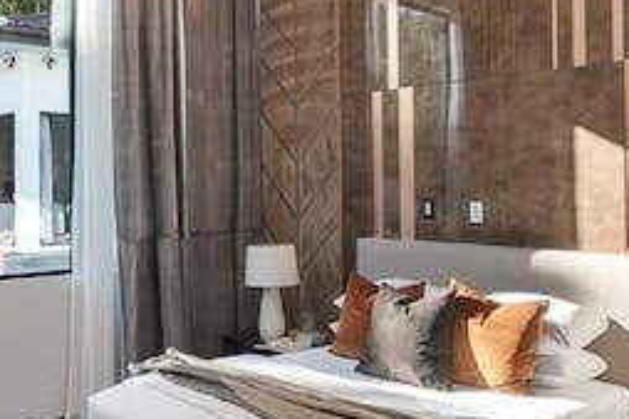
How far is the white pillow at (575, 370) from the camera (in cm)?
298.4
